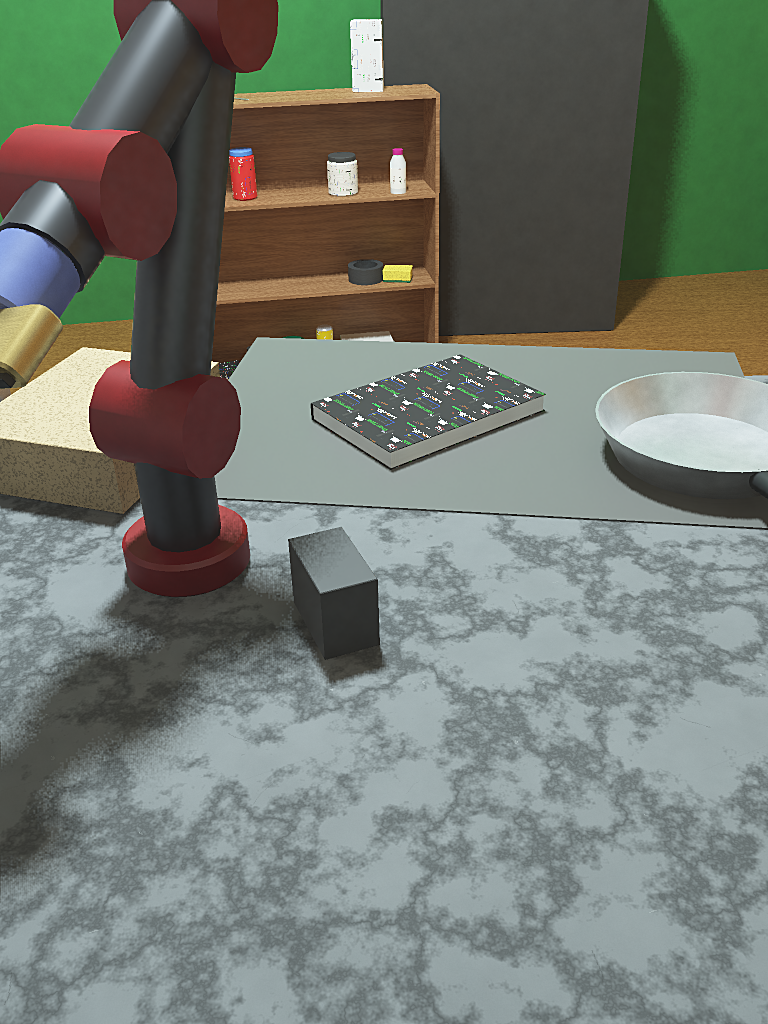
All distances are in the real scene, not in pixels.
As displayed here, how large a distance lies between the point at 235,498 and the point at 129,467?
0.111 m

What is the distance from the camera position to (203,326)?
0.793m

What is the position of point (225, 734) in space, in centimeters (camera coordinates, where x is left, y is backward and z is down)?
(11.8, -71.6, 16.5)

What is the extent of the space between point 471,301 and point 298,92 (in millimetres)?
911

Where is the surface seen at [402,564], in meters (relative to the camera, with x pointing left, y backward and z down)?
(-0.017, -0.897, 0.049)

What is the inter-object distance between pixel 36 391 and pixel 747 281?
3386 millimetres

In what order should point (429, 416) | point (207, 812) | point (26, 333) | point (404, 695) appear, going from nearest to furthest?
point (26, 333) < point (207, 812) < point (404, 695) < point (429, 416)

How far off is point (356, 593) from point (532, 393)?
1.578 ft

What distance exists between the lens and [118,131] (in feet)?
2.210

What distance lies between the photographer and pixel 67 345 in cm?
341.6

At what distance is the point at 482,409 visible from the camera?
1116 mm

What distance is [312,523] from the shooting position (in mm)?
961

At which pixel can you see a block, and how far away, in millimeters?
(334, 592), 753 millimeters

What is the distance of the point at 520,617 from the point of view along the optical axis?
2.709 feet

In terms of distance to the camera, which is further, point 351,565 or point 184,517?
point 184,517

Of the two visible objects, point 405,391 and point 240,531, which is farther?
point 405,391

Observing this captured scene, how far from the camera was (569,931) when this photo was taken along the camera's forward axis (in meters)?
0.572

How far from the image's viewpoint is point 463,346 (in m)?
1.336
